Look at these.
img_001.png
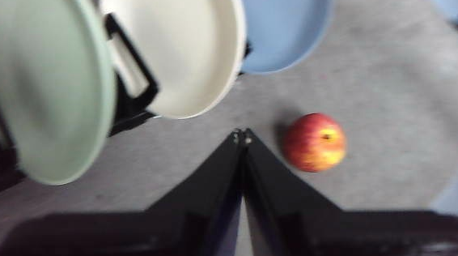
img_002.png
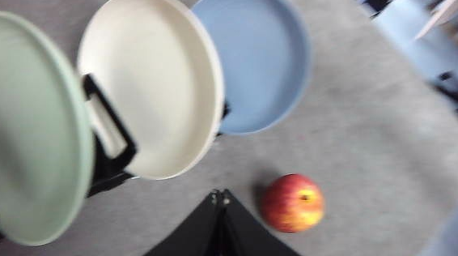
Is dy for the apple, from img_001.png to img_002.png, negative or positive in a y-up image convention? negative
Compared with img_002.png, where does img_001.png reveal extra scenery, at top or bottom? bottom
